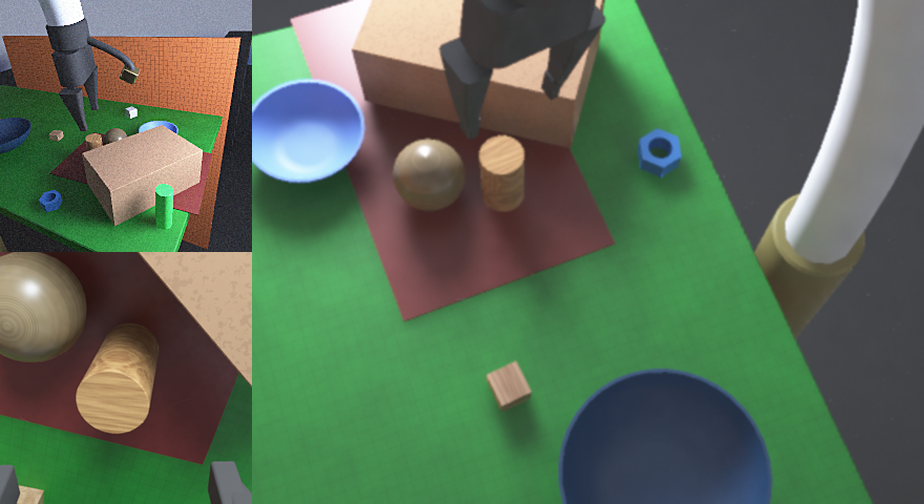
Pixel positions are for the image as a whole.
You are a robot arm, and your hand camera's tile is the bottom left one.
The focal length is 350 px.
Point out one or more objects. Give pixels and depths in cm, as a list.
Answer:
- ball (29,306): 18.4 cm
- cylinder (119,380): 18.3 cm

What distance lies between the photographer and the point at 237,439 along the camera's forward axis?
281 millimetres

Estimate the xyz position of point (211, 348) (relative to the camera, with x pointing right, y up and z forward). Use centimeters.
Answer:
(6.1, 2.1, 24.6)

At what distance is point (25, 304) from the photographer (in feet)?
0.602

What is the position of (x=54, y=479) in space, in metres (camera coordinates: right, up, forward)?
(-0.066, -0.095, 0.334)

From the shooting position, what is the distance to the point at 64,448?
0.314 meters

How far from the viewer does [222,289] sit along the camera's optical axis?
141 mm

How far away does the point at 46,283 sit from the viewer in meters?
0.188

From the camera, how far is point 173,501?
1.065ft

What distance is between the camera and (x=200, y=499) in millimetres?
318

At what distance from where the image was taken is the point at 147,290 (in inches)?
9.19
